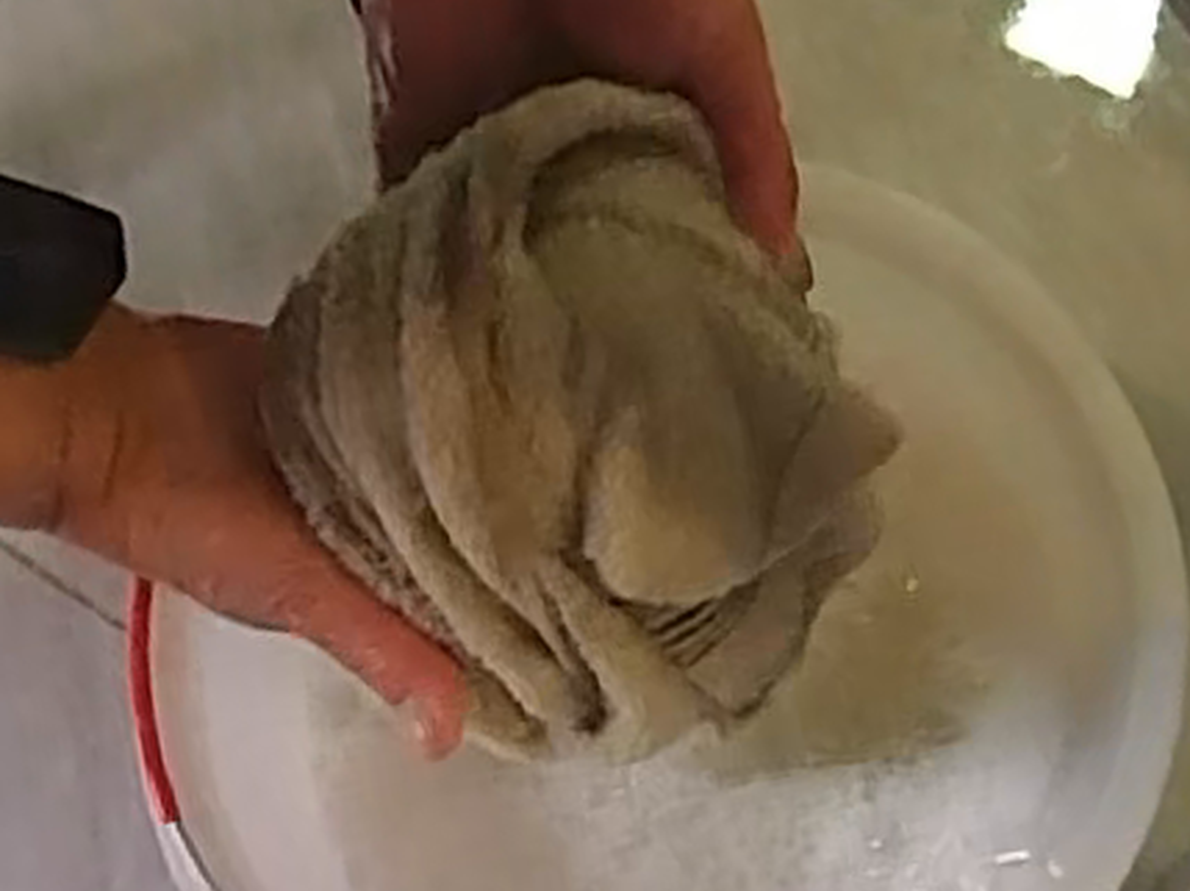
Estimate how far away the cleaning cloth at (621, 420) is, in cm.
35.5
